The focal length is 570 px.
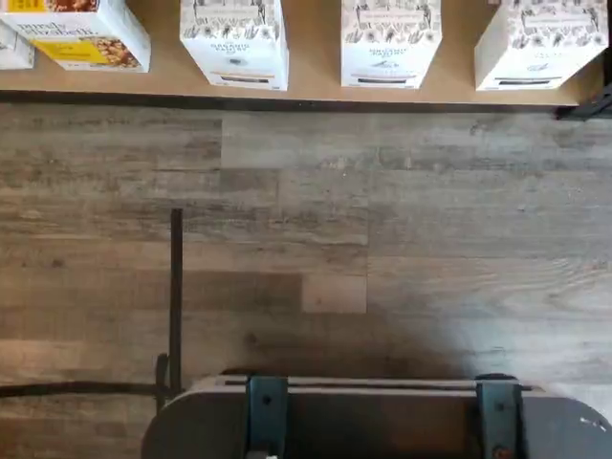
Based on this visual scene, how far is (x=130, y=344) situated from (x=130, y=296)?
78 millimetres

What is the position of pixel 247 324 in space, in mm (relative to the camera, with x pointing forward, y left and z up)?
(944, 110, -139)

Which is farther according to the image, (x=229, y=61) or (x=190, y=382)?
(x=190, y=382)

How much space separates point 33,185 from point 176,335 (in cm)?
34.9

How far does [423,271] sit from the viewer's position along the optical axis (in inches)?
36.94

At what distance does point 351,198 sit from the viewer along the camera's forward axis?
95.0cm

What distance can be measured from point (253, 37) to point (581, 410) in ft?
1.853

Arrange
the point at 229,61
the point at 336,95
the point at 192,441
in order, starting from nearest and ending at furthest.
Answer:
1. the point at 192,441
2. the point at 229,61
3. the point at 336,95

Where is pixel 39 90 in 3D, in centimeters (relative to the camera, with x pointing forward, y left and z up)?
(91.0, 43.0, 23.4)

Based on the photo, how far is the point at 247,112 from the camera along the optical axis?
3.177 ft

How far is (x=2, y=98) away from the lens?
96.6 cm

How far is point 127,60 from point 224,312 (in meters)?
0.413

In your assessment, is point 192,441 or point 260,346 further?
point 260,346

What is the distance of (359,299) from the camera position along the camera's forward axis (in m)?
0.938

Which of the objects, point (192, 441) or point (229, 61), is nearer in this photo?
point (192, 441)

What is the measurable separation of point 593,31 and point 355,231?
43.6 cm

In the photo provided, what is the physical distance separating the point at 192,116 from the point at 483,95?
0.471 metres

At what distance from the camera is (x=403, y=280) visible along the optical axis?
938 mm

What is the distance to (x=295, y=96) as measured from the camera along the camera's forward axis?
895 mm

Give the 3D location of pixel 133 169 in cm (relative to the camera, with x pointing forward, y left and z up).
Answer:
(96.8, 30.3, 11.7)

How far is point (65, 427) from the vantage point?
0.949m

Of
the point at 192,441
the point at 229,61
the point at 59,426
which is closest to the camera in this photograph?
the point at 192,441

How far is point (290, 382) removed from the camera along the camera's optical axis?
0.670 m
